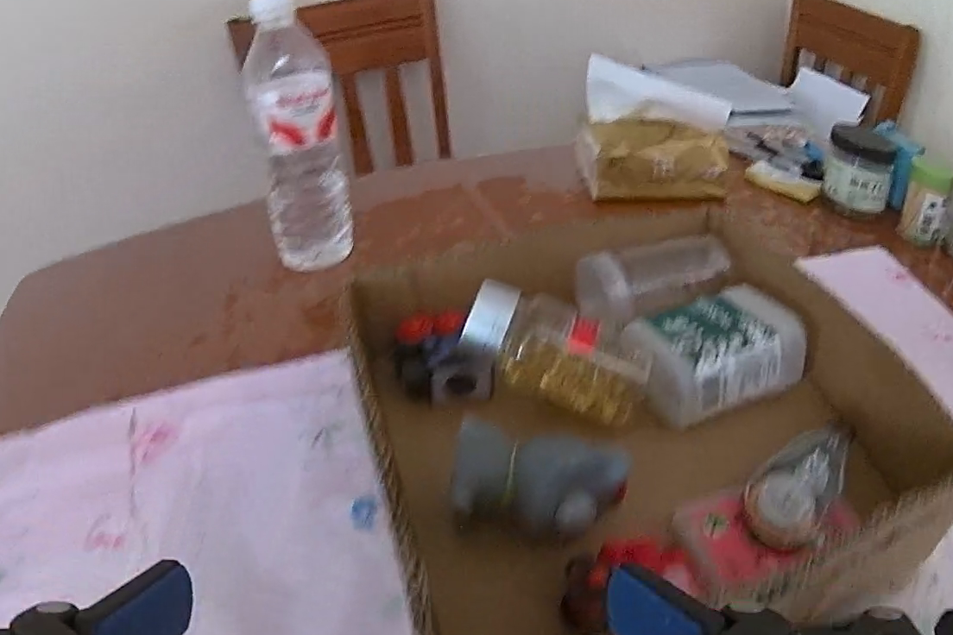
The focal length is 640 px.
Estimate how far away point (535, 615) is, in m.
0.25
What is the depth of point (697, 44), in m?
1.19
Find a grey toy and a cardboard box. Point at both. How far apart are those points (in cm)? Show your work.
Grey toy: pixel (553, 483), depth ≈ 24.0 cm
Cardboard box: pixel (482, 588), depth ≈ 26.3 cm
Gap across the image ≈ 5.3 cm
Depth gap = 26.3 - 24.0 = 2.3 cm
Straight-line distance = sqrt(gap across the image^2 + depth gap^2) = sqrt(5.3^2 + 2.3^2) = 5.8 cm
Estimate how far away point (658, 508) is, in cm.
27.7
